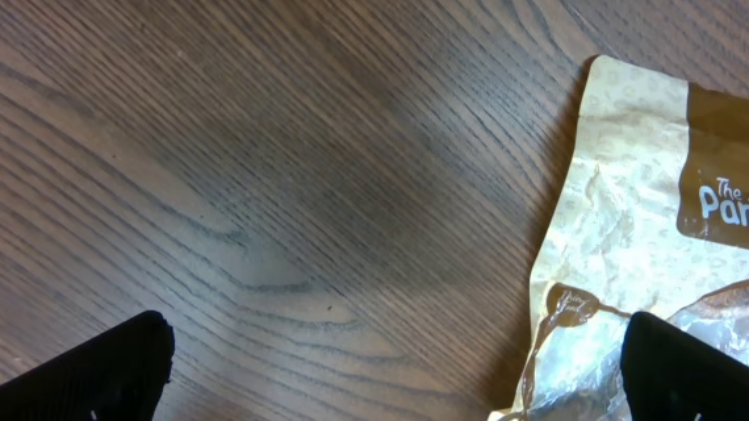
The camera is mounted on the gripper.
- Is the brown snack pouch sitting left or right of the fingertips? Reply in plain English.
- Relative to my fingers, the brown snack pouch is on my right.
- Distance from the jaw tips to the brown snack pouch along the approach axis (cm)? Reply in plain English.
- The remaining forward travel before the fingers are even with the brown snack pouch is 9.6cm.
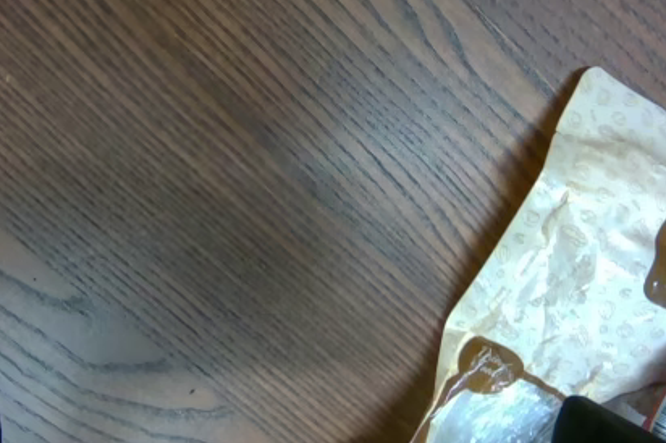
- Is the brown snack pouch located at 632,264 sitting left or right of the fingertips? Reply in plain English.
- Relative to my fingers, the brown snack pouch located at 632,264 is on my right.
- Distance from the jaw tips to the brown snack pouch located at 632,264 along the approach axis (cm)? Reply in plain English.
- The remaining forward travel before the fingers are even with the brown snack pouch located at 632,264 is 10.0cm.
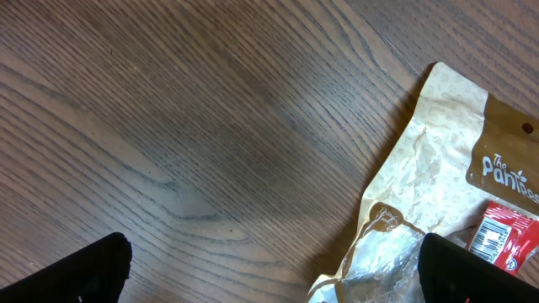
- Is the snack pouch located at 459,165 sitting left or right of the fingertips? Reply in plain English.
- Relative to my fingers, the snack pouch located at 459,165 is on my right.
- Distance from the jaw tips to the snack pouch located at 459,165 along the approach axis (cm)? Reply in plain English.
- The remaining forward travel before the fingers are even with the snack pouch located at 459,165 is 7.7cm.
